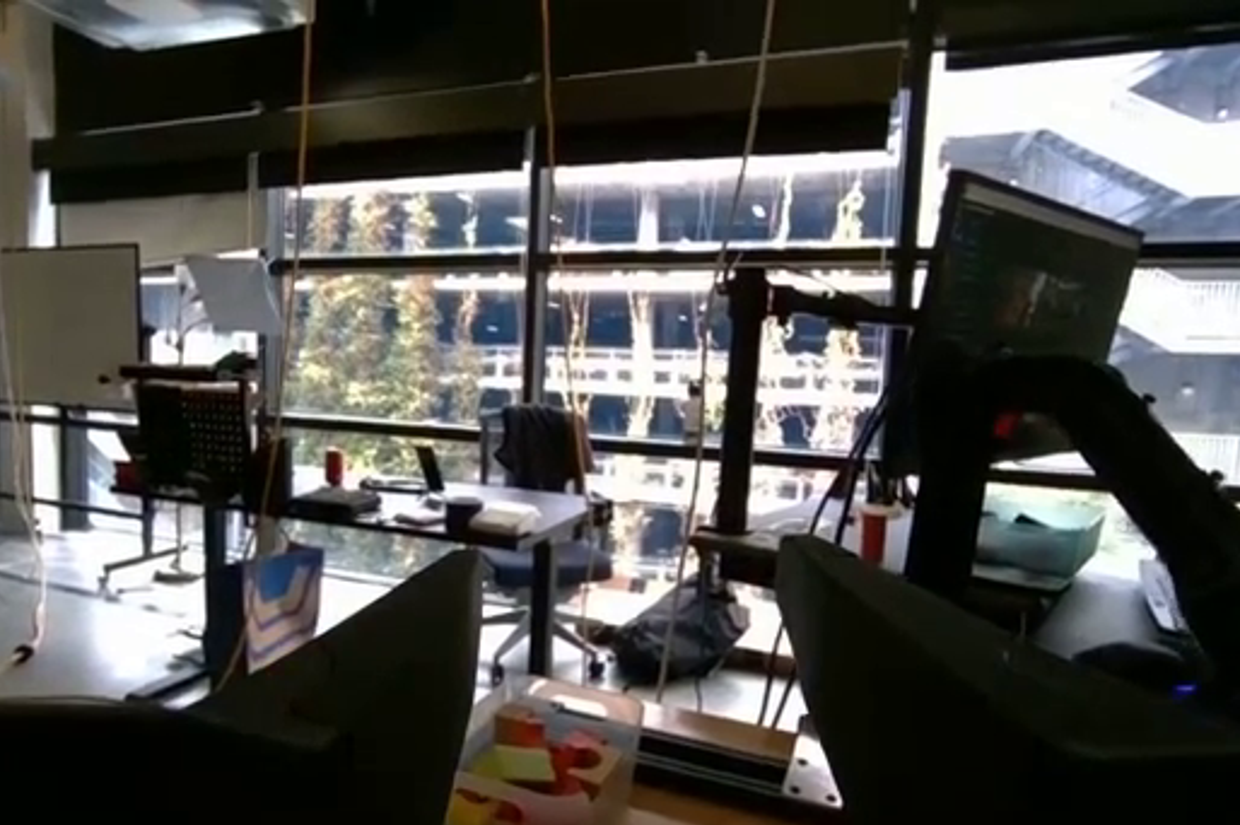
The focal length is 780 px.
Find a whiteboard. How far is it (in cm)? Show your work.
Location: (66, 300)
Edge pixels: (63, 249), (68, 403)
Span in pixels = √((68 − 63)² + (403 − 249)²) = 154 px
True span ≈ 71.4 cm
Distance from the camera = focal length × true span ÷ span in pixels = 780 × 71.4 ÷ 154 = 361.6 cm
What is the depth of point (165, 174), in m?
4.174
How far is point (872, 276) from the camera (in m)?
3.176
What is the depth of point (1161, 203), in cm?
281.8
